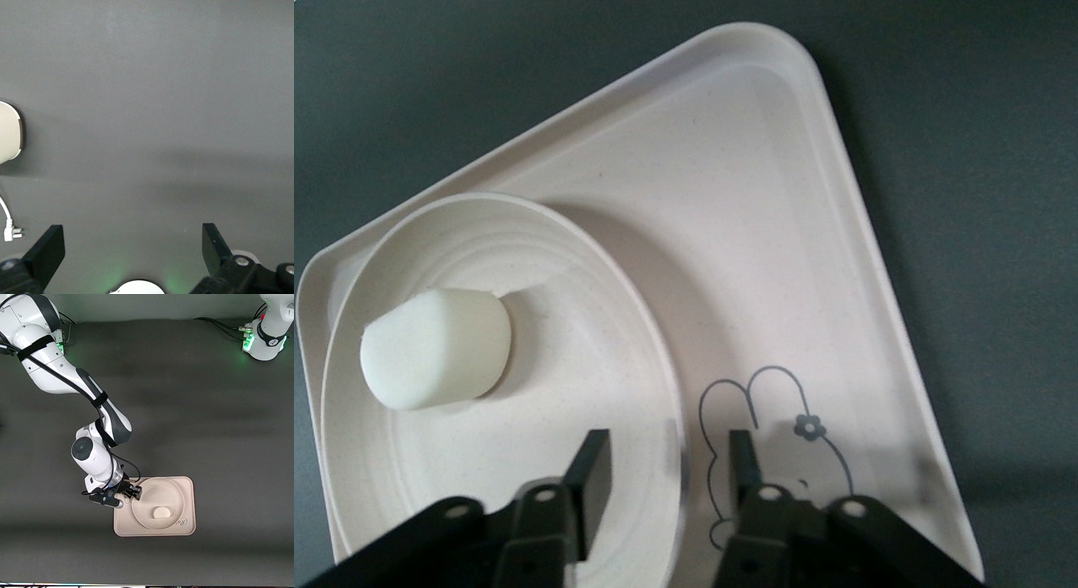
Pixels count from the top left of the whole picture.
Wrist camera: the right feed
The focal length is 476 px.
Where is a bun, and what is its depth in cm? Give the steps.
Position in the image: (436, 347)
Edges: (358, 361), (511, 334)
Apparent size = √((511 − 358)² + (361 − 334)²) = 155 px
Physical size ≈ 6.1 cm
Distance = focal length × physical size ÷ apparent size = 476 × 6.1 ÷ 155 = 18.7 cm
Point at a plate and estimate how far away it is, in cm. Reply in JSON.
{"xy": [589, 356], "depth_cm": 19.8}
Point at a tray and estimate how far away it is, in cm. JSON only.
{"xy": [784, 233], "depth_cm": 16.8}
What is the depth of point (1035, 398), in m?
0.140
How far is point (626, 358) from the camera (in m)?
0.191
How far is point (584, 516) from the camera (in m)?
0.128
